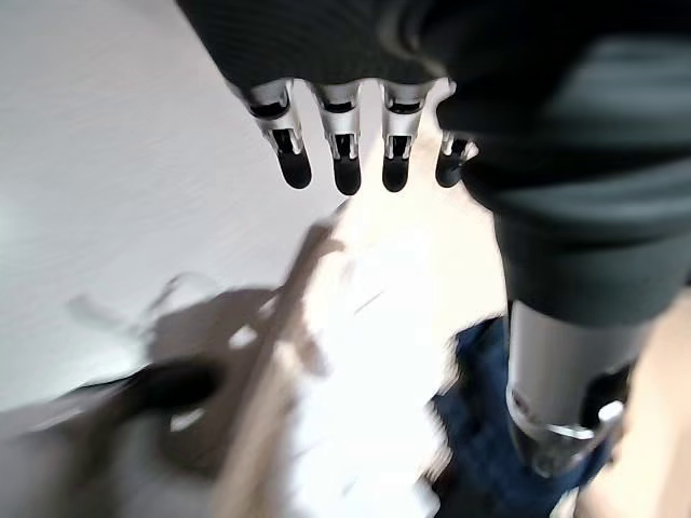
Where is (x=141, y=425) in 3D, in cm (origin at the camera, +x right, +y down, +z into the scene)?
(-12.9, 9.0, 20.7)

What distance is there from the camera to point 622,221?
0.049m

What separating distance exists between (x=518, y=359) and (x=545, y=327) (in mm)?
18

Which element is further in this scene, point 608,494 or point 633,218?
point 608,494

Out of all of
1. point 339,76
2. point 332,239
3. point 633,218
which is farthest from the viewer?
point 332,239

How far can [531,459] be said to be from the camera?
107 mm

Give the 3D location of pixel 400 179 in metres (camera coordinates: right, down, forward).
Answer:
(0.023, -0.050, 0.169)

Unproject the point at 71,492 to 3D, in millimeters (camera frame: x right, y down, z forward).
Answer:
(-156, 118, 185)

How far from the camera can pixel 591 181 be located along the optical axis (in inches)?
1.90

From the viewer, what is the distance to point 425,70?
0.213 ft

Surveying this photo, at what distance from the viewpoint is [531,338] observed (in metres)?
0.076

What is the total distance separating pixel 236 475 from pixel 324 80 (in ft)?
0.534

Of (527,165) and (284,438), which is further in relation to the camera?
(284,438)

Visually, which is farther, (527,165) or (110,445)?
(110,445)

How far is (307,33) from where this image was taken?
0.062m

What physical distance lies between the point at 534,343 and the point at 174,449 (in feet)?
0.767

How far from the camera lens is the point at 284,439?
7.00 inches

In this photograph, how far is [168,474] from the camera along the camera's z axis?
7.98 inches

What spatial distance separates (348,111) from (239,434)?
0.510 ft

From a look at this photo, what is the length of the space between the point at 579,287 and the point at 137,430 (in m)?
0.241

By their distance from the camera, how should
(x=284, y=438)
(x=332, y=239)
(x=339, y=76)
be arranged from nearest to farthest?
(x=339, y=76), (x=284, y=438), (x=332, y=239)

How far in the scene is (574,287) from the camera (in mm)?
61
